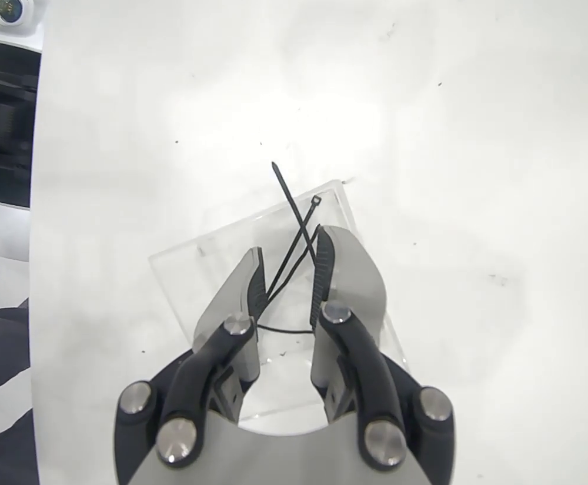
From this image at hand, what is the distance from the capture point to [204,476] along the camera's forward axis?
5.0cm

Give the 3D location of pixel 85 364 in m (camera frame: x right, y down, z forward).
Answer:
(-0.151, 0.089, 0.189)

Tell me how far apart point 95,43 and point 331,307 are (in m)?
0.19

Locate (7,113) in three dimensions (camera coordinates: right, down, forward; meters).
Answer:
(-0.600, -0.274, 0.522)

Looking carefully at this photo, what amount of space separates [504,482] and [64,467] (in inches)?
13.44

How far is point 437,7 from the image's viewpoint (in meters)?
0.13

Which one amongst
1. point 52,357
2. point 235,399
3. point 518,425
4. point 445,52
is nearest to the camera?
point 235,399

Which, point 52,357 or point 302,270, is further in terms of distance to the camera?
point 52,357

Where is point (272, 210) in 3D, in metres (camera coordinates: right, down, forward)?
(-0.010, -0.018, 0.154)

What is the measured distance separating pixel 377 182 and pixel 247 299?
91 mm

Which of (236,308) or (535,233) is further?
(535,233)

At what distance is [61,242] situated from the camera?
17.3 centimetres

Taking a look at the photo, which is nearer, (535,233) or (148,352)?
(535,233)

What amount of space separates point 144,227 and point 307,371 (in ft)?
0.43

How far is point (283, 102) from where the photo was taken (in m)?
0.14

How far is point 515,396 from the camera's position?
0.16 m

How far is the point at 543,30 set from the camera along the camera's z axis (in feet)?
0.41

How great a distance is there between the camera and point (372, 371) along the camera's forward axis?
0.236 feet

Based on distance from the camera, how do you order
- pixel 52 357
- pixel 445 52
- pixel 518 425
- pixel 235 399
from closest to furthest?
pixel 235 399 < pixel 445 52 < pixel 518 425 < pixel 52 357

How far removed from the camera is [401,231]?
149mm

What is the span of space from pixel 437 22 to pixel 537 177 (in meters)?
0.09

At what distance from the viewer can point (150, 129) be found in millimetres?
154

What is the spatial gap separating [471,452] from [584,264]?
4.91 inches
